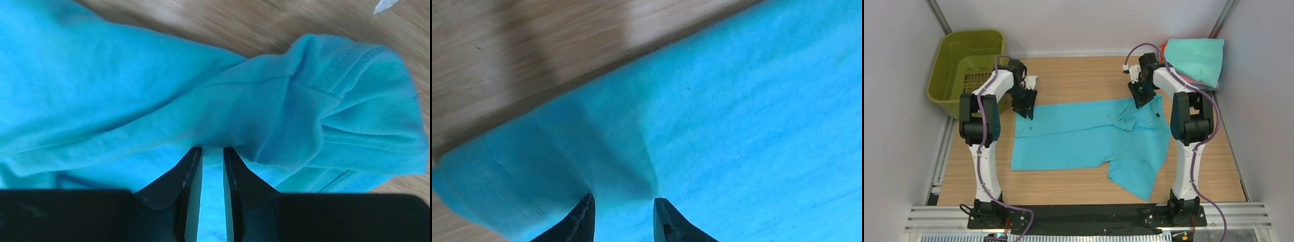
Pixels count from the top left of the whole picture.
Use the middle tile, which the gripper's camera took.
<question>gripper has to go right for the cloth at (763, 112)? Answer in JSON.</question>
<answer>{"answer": true}</answer>
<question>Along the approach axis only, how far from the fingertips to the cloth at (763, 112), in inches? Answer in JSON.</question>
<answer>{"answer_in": 0.9}</answer>
